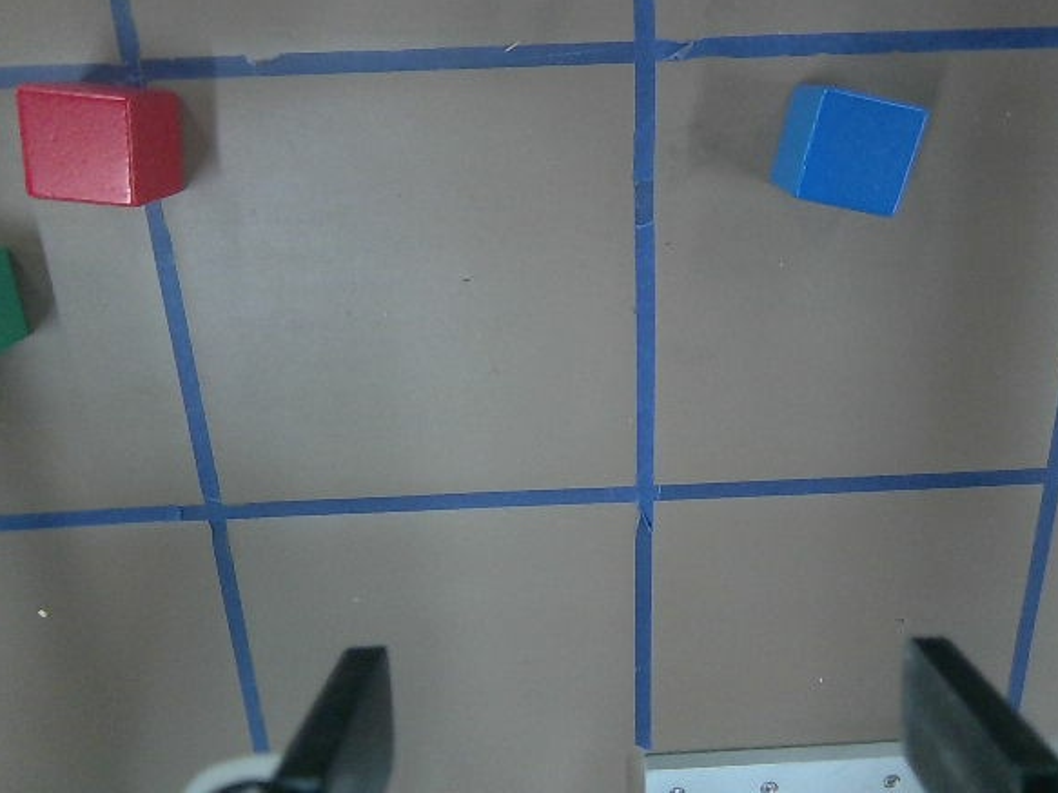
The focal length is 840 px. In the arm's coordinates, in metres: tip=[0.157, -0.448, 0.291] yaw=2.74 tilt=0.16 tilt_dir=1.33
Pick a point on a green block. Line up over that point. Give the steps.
Green block: at (8, 307)
Going straight down, the gripper lands at: (586, 316)
Error right in the picture ≈ -0.294 m
Error up in the picture ≈ 0.015 m
Picture right, in the arm's axes = (cos(yaw), sin(yaw)) = (cos(2.74), sin(2.74)) = (-0.920, 0.391)
Picture up, in the arm's axes = (-sin(yaw), cos(yaw)) = (-0.391, -0.920)
Move = error right × picture right + error up × picture up = -0.294 × (-0.920, 0.391) + 0.015 × (-0.391, -0.920) = (0.265, -0.129) m
Target = tip + move = (0.157, -0.448) + (0.265, -0.129) = (0.422, -0.577) m
Length of the move = √(0.265² + (-0.129)²) = 0.295 m
Lined up already (within 0.02 m)? 0.295 ≥ 0.02, so no
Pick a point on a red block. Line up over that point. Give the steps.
Red block: at (100, 144)
Going straight down, the gripper lands at: (586, 316)
Error right in the picture ≈ -0.212 m
Error up in the picture ≈ 0.095 m
Picture right, in the arm's axes = (cos(yaw), sin(yaw)) = (cos(2.74), sin(2.74)) = (-0.920, 0.391)
Picture up, in the arm's axes = (-sin(yaw), cos(yaw)) = (-0.391, -0.920)
Move = error right × picture right + error up × picture up = -0.212 × (-0.920, 0.391) + 0.095 × (-0.391, -0.920) = (0.158, -0.170) m
Target = tip + move = (0.157, -0.448) + (0.158, -0.170) = (0.315, -0.618) m
Length of the move = √(0.158² + (-0.170)²) = 0.232 m
Lined up already (within 0.02 m)? 0.232 ≥ 0.02, so no
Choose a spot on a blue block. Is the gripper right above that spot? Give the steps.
Blue block: at (848, 149)
Going straight down, the gripper lands at: (586, 316)
Error right in the picture ≈ 0.117 m
Error up in the picture ≈ 0.085 m
Picture right, in the arm's axes = (cos(yaw), sin(yaw)) = (cos(2.74), sin(2.74)) = (-0.920, 0.391)
Picture up, in the arm's axes = (-sin(yaw), cos(yaw)) = (-0.391, -0.920)
Move = error right × picture right + error up × picture up = 0.117 × (-0.920, 0.391) + 0.085 × (-0.391, -0.920) = (-0.141, -0.032) m
Target = tip + move = (0.157, -0.448) + (-0.141, -0.032) = (0.016, -0.480) m
Length of the move = √((-0.141)² + (-0.032)²) = 0.145 m
Lined up (within 0.02 m)? 0.145 ≥ 0.02, so no
